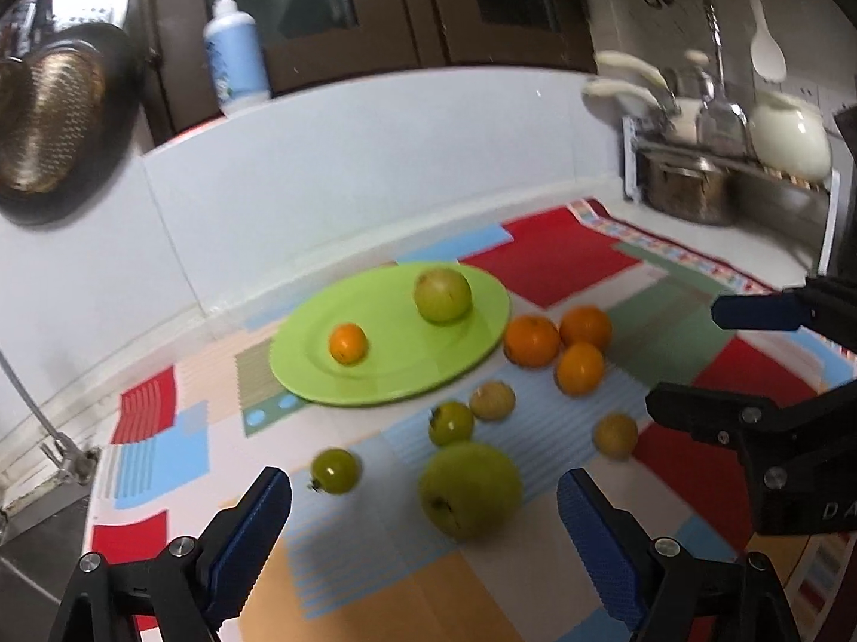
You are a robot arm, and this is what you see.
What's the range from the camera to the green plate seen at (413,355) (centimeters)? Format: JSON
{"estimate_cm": 29.4}
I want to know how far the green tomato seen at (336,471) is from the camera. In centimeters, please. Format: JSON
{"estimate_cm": 19.8}
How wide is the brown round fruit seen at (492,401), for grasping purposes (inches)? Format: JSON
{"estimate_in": 1.1}
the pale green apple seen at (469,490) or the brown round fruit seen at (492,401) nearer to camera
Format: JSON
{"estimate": "pale green apple"}
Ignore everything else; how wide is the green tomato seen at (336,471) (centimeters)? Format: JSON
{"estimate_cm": 2.8}
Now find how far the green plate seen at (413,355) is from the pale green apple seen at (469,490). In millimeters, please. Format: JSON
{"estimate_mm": 161}
